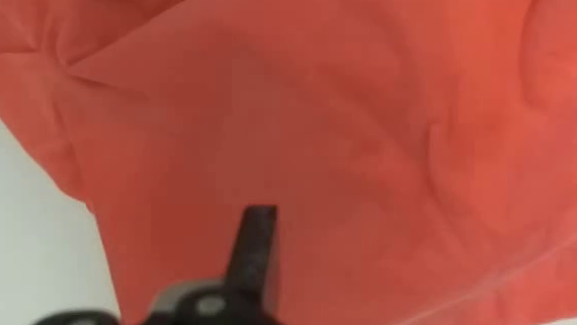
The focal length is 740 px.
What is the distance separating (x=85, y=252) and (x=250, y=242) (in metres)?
0.319

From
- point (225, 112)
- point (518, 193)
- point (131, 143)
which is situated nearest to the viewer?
point (518, 193)

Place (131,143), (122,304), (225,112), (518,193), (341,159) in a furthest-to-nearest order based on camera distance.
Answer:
(122,304), (131,143), (225,112), (341,159), (518,193)

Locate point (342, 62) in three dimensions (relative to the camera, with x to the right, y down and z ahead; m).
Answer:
(0.024, -0.043, 0.319)

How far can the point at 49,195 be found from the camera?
426 millimetres

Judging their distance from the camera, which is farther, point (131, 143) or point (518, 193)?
point (131, 143)

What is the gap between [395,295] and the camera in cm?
33.5

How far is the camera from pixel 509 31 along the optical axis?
0.990ft

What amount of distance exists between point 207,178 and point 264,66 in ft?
0.238

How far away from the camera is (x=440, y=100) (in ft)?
1.035

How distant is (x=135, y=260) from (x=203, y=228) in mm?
42

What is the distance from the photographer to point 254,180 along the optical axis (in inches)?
13.68

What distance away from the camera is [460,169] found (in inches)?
12.27

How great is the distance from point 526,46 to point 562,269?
0.373 feet

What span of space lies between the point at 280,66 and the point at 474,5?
0.088m

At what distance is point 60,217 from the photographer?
0.430 meters

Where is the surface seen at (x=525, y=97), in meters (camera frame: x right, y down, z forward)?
(0.101, -0.028, 0.310)

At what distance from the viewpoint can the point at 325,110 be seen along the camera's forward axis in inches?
12.71

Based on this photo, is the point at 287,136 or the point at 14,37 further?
the point at 14,37

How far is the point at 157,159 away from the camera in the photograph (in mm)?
381

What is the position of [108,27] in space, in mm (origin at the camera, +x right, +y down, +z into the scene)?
(-85, -65, 359)

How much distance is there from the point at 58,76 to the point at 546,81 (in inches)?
9.18

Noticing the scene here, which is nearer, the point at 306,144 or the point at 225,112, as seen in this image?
the point at 306,144
